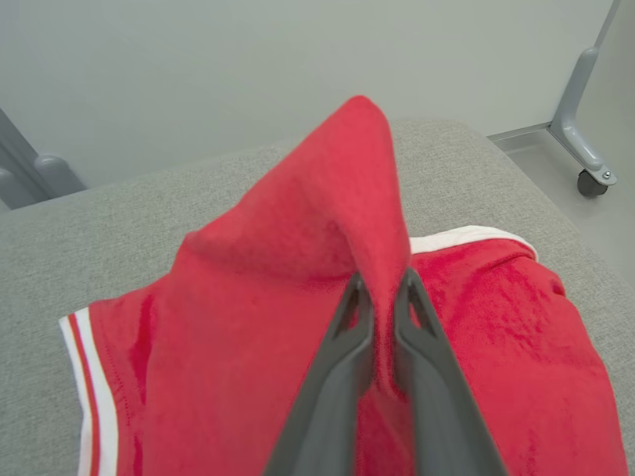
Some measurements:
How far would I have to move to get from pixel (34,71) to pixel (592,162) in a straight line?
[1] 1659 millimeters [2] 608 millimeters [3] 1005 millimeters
3

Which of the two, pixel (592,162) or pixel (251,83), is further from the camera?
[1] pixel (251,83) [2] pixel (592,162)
2

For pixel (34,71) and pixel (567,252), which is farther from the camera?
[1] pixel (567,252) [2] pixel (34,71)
2

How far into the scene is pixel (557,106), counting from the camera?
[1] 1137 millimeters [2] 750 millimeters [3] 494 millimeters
2

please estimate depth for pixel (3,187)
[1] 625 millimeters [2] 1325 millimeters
1

